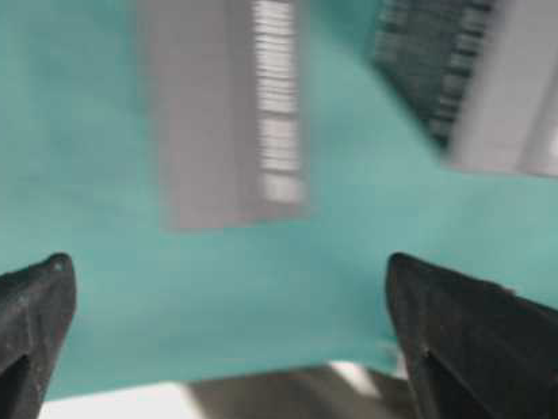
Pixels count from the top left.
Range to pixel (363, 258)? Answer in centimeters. The camera is 45.6 centimeters from pixel (363, 258).
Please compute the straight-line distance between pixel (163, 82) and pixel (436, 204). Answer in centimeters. Close to 21.1 centimeters.
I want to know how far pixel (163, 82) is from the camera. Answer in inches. Maybe 10.9 inches.
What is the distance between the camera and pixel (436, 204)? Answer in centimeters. Roughly 44.8 centimeters from the viewpoint.
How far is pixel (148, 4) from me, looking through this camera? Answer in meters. Estimated at 0.261 meters.
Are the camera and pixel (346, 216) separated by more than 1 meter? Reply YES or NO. NO.
